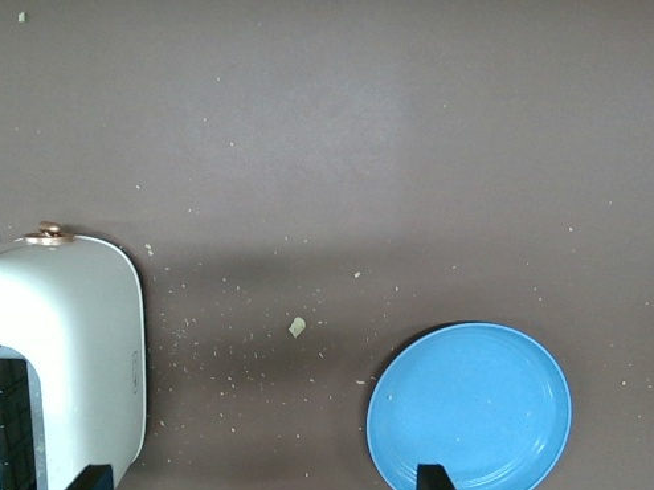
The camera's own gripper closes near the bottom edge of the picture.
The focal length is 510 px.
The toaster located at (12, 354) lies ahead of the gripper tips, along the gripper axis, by 16.3 centimeters.
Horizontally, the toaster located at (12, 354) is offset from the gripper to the left.
